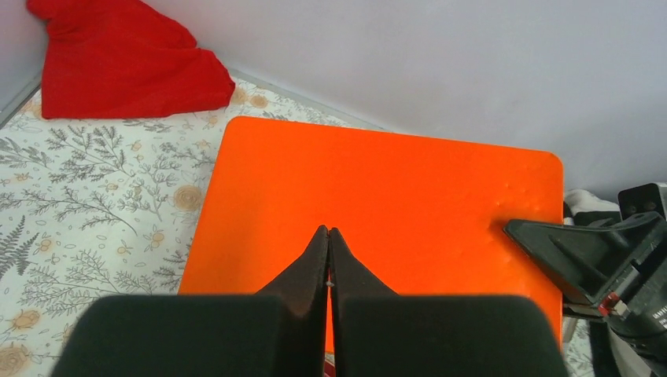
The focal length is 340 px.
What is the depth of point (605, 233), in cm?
27.2
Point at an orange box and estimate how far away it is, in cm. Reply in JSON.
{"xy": [420, 196], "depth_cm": 28.3}
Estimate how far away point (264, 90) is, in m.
0.592
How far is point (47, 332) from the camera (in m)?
0.353
